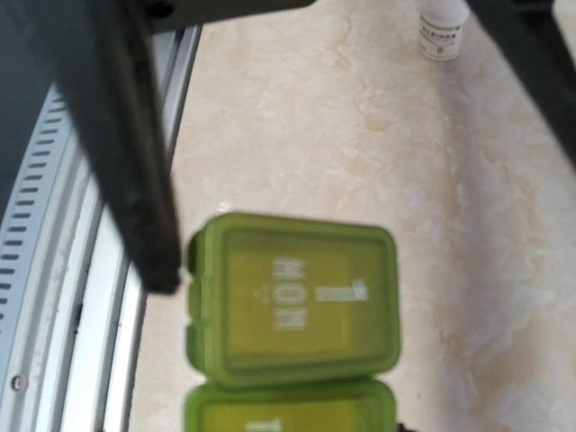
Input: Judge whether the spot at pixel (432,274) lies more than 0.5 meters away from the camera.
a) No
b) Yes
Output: a
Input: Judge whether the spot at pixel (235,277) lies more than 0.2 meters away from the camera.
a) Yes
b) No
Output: b
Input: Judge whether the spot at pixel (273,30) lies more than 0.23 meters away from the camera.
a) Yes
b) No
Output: a
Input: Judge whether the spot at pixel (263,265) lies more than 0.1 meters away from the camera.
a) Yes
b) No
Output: b
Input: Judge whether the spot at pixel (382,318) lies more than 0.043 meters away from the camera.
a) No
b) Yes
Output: b
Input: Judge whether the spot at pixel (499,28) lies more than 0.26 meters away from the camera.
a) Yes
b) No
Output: b
